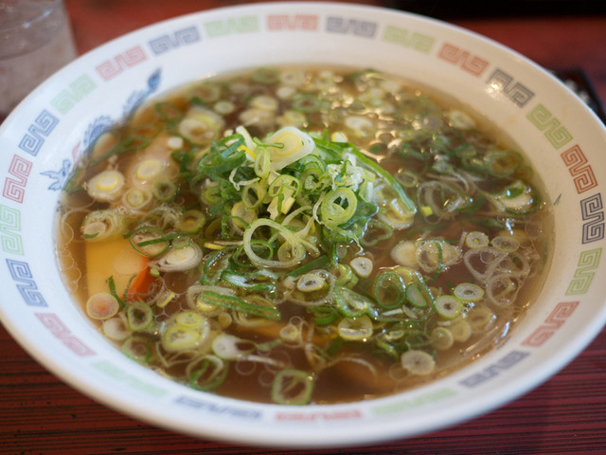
The camera is separated from the chopped green onion at pixel (239, 305) by 264 millimeters.
Ranking the spot at (142, 191) and the spot at (602, 313) by depth, the farther comes out as the spot at (142, 191).
Looking through the camera, the sliced scallion ring at pixel (292, 388) is about 248 millimeters away.
The spot at (98, 223) has a depth from the camera of 295 millimeters.
In camera coordinates, the spot at (386, 231) has a depth of 292 millimeters.
